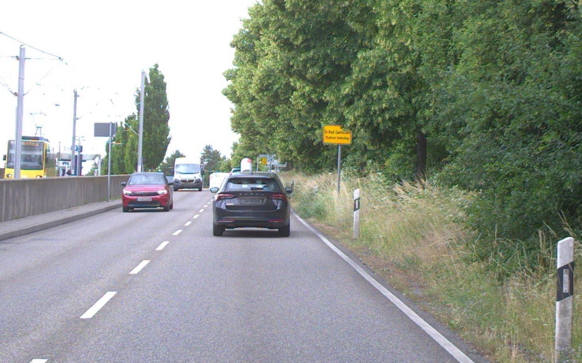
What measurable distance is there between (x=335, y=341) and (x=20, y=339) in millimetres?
2843

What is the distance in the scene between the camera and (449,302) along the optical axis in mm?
16384

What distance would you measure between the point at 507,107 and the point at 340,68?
62.4ft

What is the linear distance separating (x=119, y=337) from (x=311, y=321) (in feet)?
7.52

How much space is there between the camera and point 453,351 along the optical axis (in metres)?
12.0

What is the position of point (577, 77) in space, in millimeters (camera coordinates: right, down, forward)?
(3295, -1184, 16117)

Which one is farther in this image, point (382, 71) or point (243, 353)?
point (382, 71)

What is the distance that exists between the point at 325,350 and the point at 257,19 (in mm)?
57867

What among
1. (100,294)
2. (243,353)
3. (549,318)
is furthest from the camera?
(100,294)

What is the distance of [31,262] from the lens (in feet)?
73.6

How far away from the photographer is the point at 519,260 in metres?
15.7

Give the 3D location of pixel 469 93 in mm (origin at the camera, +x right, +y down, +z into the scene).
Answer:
(2112, -1034, 16585)

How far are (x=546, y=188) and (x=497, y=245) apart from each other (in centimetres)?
86

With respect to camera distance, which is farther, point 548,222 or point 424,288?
point 424,288

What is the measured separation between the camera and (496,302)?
1408 centimetres

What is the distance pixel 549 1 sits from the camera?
1691 centimetres

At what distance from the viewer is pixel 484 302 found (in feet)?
46.7

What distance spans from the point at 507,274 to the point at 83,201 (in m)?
34.3

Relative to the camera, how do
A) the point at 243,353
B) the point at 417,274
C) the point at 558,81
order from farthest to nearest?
the point at 417,274, the point at 558,81, the point at 243,353

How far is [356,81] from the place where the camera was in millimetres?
35938

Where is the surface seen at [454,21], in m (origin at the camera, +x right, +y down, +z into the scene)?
(2.29, -2.23, 19.64)

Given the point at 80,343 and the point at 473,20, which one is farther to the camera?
the point at 473,20

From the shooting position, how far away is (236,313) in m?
14.8
